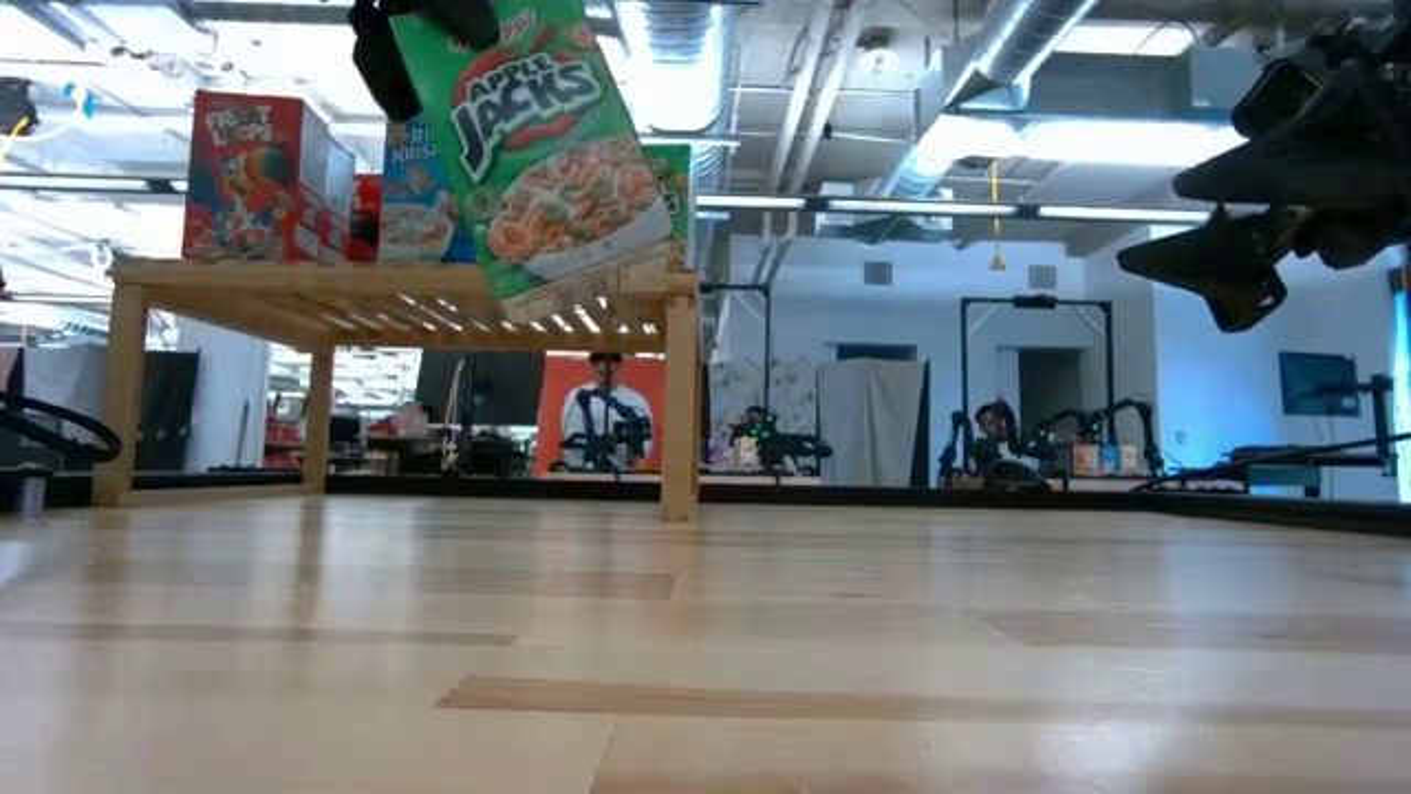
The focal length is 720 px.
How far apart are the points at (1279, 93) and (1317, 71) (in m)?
0.022
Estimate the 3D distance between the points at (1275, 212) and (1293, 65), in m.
0.072
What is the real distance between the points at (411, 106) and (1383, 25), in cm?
47.5
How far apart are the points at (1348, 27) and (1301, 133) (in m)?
0.075
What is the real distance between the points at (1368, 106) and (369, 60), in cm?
44.3
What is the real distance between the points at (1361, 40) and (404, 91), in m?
0.468
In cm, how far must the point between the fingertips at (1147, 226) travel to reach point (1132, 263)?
3.1
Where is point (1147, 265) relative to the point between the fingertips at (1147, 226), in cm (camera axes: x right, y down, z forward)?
1.6, 1.5, 2.6
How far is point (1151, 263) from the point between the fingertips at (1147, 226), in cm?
3.5
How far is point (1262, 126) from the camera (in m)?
0.389
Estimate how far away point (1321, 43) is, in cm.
35.4
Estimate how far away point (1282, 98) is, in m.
0.372
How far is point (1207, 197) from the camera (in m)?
0.322
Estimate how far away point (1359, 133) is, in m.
0.304
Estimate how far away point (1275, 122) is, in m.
0.381
